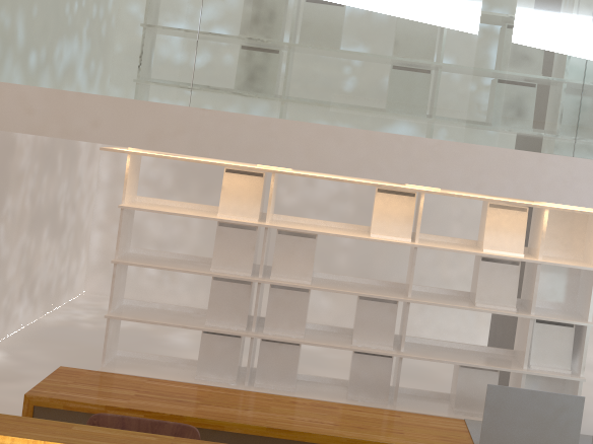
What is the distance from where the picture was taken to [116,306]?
5.62 m

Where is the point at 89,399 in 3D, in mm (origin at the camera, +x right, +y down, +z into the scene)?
(-973, 837, 4382)

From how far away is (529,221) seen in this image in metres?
6.49

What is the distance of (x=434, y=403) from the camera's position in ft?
18.3

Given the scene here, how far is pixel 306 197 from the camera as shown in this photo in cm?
950

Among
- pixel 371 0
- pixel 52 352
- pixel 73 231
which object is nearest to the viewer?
pixel 371 0

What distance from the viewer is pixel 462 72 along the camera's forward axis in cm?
414

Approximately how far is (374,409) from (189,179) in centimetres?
523

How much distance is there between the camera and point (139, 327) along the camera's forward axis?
27.9 feet

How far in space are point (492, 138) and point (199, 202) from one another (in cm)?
575

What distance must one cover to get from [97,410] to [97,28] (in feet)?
5.87

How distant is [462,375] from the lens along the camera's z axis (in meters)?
5.46

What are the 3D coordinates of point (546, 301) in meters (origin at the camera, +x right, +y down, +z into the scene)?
(1.57, 0.50, 5.61)

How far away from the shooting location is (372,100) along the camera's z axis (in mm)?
4181

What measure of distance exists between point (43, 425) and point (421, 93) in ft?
8.11

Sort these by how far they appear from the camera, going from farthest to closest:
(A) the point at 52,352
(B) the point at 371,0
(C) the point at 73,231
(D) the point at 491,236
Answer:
(C) the point at 73,231 → (A) the point at 52,352 → (D) the point at 491,236 → (B) the point at 371,0

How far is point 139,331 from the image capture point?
8353mm

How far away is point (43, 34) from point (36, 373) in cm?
326

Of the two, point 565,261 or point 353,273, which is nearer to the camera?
point 565,261

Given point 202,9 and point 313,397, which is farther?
point 313,397

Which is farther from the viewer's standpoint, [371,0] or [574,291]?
[574,291]

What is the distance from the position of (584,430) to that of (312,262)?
2.94 meters

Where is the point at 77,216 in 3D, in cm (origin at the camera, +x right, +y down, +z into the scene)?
(-217, -6, 911)
